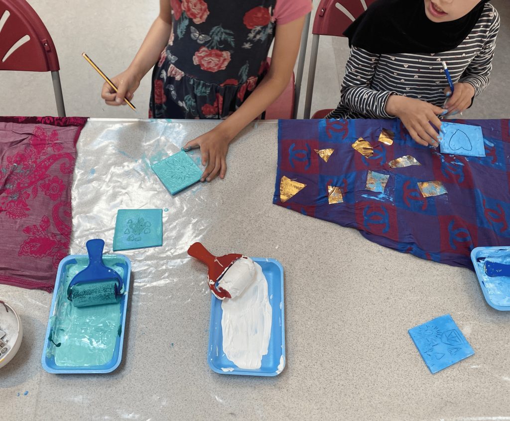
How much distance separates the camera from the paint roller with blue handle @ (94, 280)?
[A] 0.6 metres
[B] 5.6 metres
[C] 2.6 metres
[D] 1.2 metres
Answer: [D]
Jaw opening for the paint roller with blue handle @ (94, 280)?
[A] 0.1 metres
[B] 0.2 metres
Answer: [A]
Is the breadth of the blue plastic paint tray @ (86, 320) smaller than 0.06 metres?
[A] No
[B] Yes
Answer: [A]
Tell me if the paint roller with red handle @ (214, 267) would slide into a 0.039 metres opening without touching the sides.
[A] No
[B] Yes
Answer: [A]
